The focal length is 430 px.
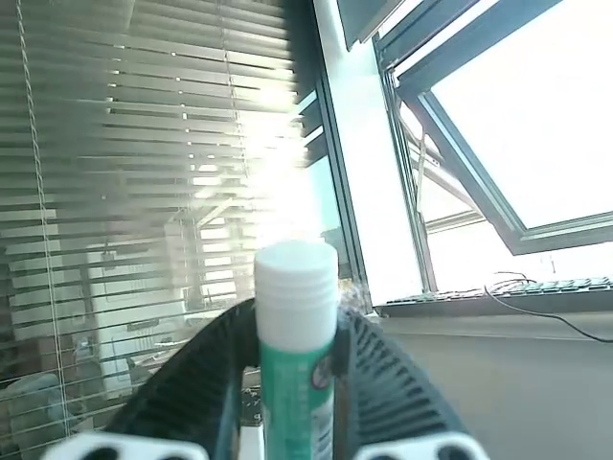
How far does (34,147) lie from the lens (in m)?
0.620

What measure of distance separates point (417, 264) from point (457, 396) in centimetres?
24.9

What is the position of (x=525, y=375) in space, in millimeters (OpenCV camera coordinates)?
(256, 179, 538)

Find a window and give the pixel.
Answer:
(517, 106)

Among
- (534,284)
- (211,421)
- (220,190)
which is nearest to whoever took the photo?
(211,421)

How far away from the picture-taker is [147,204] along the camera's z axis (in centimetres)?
68.6

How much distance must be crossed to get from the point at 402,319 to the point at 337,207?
0.262m

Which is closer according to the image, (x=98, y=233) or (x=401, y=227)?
(x=98, y=233)

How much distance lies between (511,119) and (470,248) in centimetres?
35.1

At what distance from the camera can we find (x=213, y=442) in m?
0.080

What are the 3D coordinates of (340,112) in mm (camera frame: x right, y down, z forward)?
(42, -226, 826)

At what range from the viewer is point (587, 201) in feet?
2.673

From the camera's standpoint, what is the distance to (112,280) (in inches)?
25.16

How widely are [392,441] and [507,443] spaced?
599 millimetres

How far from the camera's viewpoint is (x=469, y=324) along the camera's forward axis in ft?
1.846

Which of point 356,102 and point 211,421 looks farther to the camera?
point 356,102

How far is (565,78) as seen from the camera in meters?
0.766

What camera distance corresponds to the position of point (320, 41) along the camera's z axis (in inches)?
32.75
